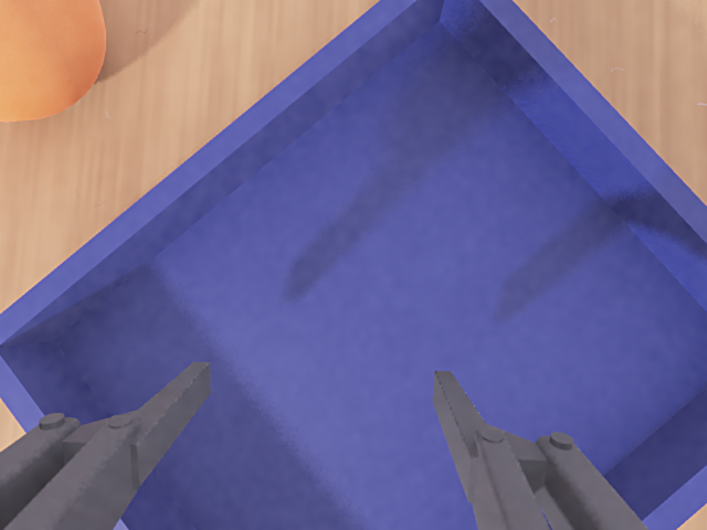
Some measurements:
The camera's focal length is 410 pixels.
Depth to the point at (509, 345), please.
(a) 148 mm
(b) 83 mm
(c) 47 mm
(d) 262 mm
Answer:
(a)
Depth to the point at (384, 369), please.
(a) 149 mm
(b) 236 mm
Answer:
(a)
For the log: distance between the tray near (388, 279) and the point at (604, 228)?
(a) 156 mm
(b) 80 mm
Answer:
(b)
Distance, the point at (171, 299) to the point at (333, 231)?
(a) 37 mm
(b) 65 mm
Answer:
(b)
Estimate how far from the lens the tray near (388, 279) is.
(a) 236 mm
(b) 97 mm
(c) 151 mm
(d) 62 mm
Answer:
(c)
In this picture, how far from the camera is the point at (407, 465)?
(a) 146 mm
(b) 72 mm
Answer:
(a)
